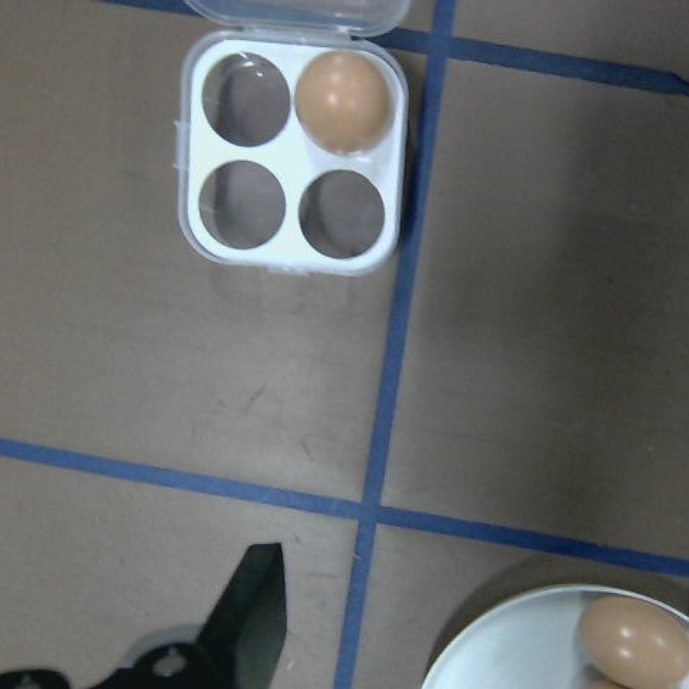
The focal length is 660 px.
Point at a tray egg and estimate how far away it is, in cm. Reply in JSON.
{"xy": [343, 102], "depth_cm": 27.4}
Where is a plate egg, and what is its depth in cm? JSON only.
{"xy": [633, 643], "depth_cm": 32.4}
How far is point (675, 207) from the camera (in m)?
0.328
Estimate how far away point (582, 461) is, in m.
0.347
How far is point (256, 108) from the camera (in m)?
0.314
